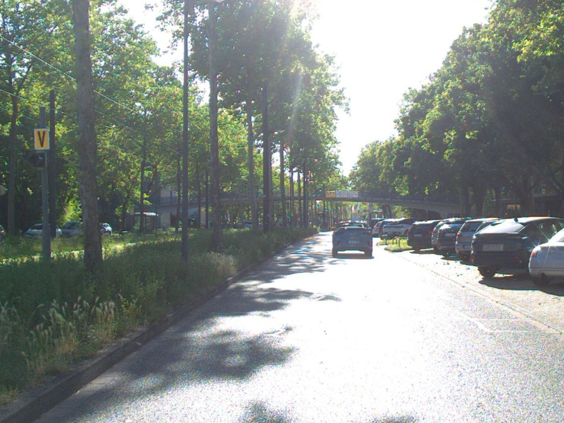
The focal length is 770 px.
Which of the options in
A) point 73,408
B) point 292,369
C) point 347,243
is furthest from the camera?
point 347,243

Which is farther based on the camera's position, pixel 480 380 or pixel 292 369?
pixel 292 369

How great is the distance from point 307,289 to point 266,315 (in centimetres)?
480

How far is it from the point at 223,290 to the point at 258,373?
336 inches

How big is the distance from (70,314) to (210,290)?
21.0 feet

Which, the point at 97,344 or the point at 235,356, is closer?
the point at 97,344

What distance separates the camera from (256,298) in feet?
50.7

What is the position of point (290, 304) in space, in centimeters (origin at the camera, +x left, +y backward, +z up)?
(-15, -1430, -165)

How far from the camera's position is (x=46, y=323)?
8287 mm

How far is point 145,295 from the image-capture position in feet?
35.1

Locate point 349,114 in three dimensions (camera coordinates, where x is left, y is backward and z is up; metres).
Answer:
(-5.23, -58.77, 7.17)

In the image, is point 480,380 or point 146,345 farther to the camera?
point 146,345

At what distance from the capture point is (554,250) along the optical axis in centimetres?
1628

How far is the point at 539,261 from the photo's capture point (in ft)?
54.0

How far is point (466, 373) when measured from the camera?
7.74 m

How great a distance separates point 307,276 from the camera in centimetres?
2135

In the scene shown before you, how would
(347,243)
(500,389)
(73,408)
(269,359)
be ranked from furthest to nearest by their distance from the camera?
(347,243) → (269,359) → (500,389) → (73,408)

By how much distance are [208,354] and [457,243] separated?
19445mm

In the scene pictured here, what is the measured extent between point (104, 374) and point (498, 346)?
186 inches

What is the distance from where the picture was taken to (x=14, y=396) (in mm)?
6089

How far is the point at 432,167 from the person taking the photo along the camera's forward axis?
192ft

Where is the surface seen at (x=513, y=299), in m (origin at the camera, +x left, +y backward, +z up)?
(-4.60, -14.90, -1.67)

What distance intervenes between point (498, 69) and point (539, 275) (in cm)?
1671
